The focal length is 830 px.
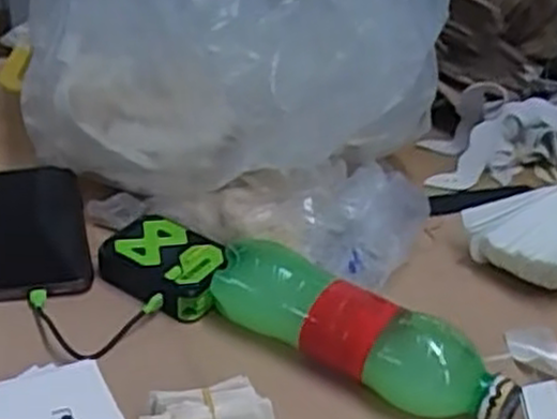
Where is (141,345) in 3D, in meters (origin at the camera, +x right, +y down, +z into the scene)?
(-0.092, 0.092, 0.548)

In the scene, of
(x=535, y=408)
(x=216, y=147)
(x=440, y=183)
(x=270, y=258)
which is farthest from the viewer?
(x=440, y=183)

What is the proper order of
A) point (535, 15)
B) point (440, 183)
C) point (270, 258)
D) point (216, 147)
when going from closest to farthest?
1. point (270, 258)
2. point (216, 147)
3. point (440, 183)
4. point (535, 15)

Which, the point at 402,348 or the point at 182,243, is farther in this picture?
the point at 182,243

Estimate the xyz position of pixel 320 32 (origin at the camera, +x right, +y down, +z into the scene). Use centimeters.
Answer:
(2.7, -11.5, 55.7)

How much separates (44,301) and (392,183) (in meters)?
0.266

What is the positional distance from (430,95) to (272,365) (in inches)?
9.76

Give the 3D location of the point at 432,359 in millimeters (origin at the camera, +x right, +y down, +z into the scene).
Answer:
(91, 90, 494)

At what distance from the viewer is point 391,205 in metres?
0.615

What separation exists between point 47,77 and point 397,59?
262 mm

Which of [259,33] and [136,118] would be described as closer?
[259,33]

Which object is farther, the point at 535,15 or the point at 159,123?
the point at 535,15

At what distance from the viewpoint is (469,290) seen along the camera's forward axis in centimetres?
62.5

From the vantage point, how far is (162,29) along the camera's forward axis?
621 mm

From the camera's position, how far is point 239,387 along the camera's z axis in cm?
46.9

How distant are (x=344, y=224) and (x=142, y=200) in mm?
164

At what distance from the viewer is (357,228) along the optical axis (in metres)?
0.598

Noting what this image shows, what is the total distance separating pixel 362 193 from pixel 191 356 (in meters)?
0.173

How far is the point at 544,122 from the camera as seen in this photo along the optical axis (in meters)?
0.747

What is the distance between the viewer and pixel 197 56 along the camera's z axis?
614mm

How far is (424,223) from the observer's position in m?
0.675

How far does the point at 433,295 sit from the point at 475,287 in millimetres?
31

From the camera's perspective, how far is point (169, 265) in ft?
1.926
